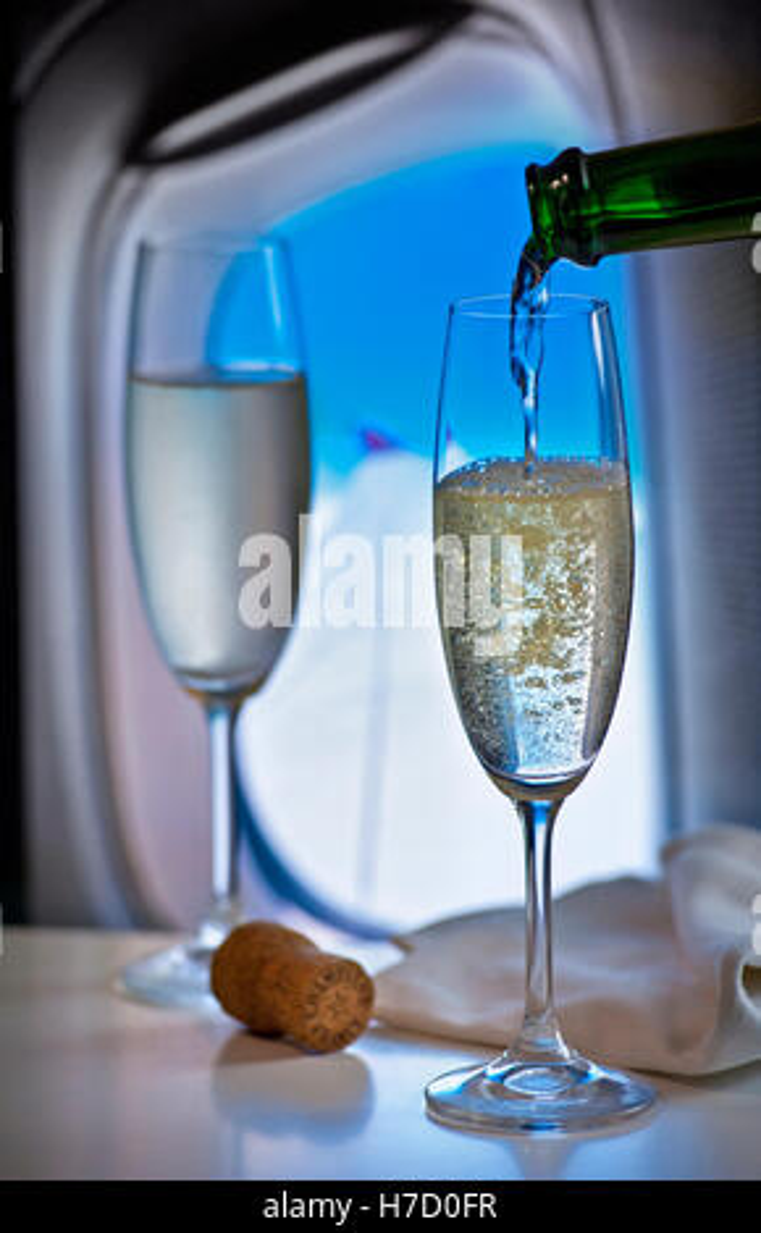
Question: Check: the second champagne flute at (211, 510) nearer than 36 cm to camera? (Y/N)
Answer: N.

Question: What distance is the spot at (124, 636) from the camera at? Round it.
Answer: 104 cm.

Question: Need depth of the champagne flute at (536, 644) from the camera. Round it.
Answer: 71 cm.

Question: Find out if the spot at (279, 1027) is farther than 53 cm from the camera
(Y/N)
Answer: Y.

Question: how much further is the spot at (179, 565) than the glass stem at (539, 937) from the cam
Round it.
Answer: 14 cm.

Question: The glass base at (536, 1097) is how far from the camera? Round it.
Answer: 73 cm.

